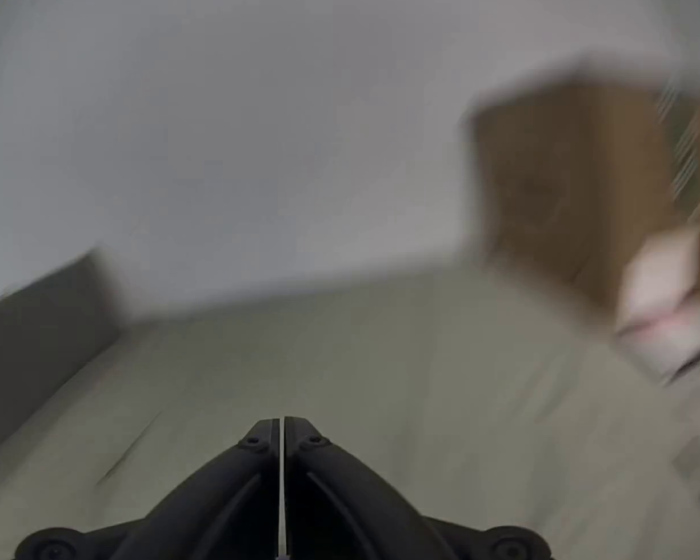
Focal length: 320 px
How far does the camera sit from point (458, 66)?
0.539 m

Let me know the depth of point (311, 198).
0.623 m

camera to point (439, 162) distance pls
0.612 m

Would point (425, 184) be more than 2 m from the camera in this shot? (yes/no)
no

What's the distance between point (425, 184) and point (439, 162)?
0.052 m

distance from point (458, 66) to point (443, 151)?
0.178 m

